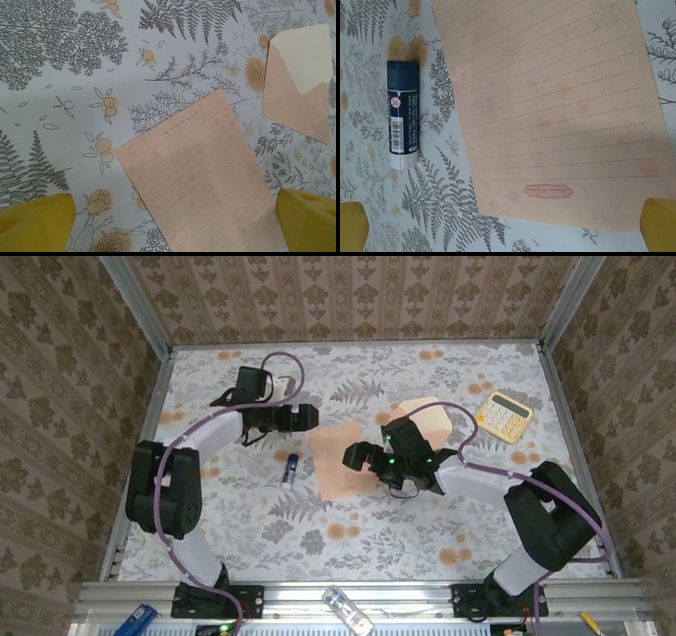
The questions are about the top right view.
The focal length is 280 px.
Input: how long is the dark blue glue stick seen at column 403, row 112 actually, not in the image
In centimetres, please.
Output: 9.6
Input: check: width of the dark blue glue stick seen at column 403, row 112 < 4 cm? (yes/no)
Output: Yes.
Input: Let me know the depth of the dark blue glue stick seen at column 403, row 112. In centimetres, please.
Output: 23.9
